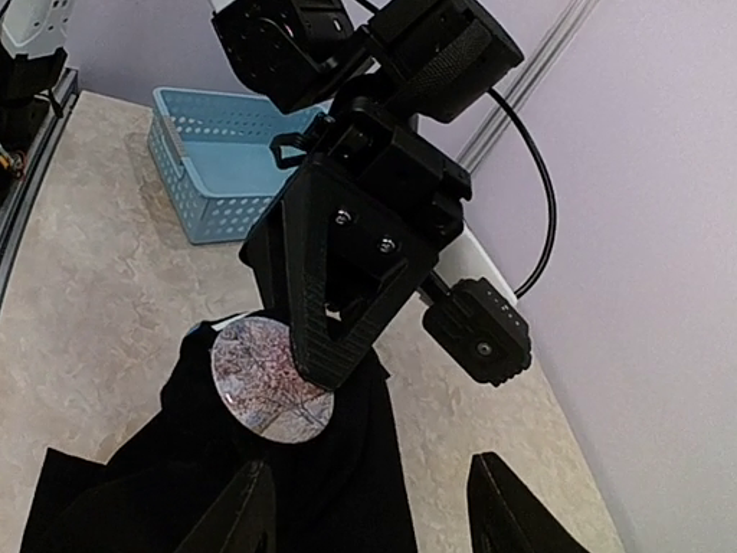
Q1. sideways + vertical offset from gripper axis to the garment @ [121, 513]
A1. In gripper coordinates, pointing the fingers straight at the garment @ [121, 513] calls for a shift of 7 inches left and 8 inches down.

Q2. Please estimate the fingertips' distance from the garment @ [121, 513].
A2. Measured at the fingertips, my distance to the garment is 11 inches.

